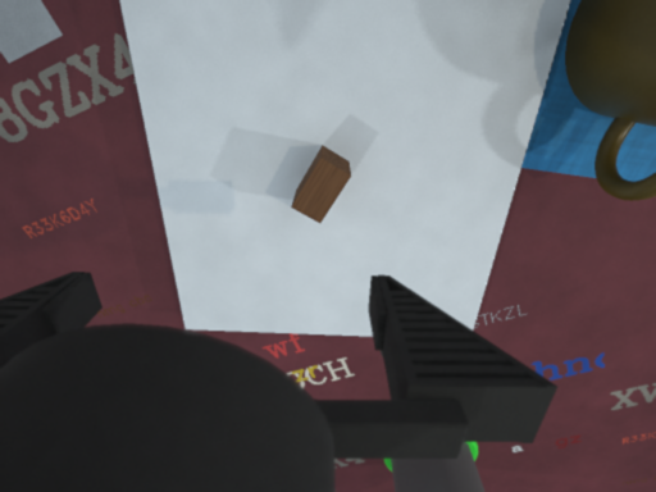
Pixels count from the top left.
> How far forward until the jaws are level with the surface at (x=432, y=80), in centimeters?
approx. 11.2cm
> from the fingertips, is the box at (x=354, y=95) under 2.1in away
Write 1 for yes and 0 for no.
0
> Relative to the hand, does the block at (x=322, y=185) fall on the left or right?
right
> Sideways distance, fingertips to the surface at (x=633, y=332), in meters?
0.279m right
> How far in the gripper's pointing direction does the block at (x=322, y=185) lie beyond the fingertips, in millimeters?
approx. 85mm
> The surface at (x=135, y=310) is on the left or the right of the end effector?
left
